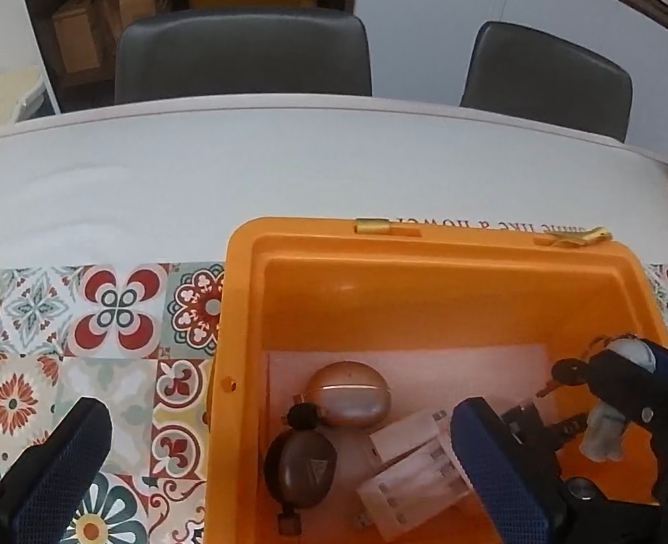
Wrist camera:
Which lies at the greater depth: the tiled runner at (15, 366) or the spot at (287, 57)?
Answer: the spot at (287, 57)
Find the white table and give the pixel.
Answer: (152, 177)
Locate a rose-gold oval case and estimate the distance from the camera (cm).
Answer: (347, 388), 28.6 cm
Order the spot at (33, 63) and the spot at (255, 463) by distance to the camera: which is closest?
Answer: the spot at (255, 463)
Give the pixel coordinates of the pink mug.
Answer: not found
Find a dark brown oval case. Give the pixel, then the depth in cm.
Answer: (300, 468), 23.5 cm
